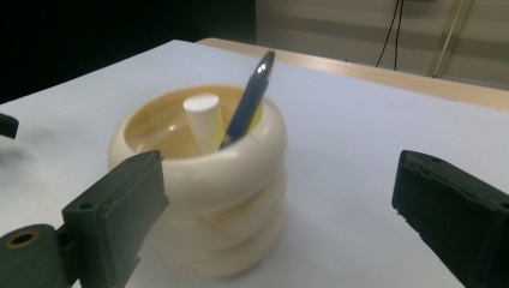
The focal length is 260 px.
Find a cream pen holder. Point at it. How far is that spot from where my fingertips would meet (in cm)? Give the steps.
Where the fingertips would meet: at (274, 163), depth ~ 11.2 cm
Cream pen holder: at (217, 227), depth ~ 13.5 cm
Ahead = object depth - fingertip depth = 13.5 - 11.2 = 2.3 cm
Right of the fingertips ~ -2.7 cm
Down from the fingertips ~ 3.5 cm
Total distance = sqrt(ahead**2 + right**2 + down**2) = sqrt(2.3**2 + (-2.7)**2 + 3.5**2) = 5.0 cm
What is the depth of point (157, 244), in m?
0.159
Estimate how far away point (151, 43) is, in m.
0.763
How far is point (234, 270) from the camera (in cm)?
16.0
